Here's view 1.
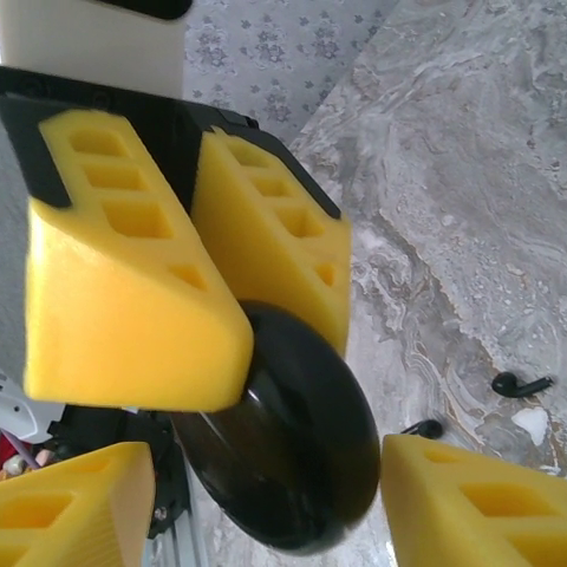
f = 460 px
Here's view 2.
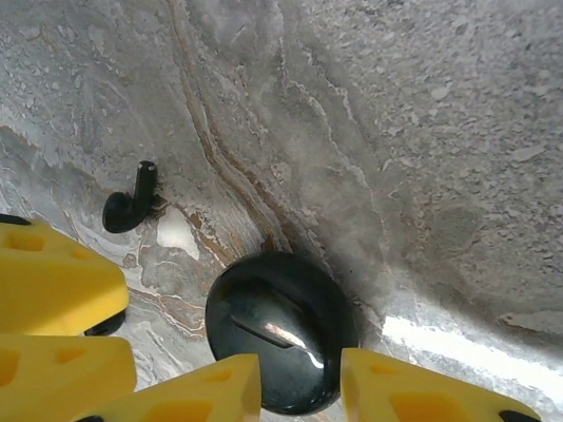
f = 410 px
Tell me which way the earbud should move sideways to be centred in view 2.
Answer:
Right
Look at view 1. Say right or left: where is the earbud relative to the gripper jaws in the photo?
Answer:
Right
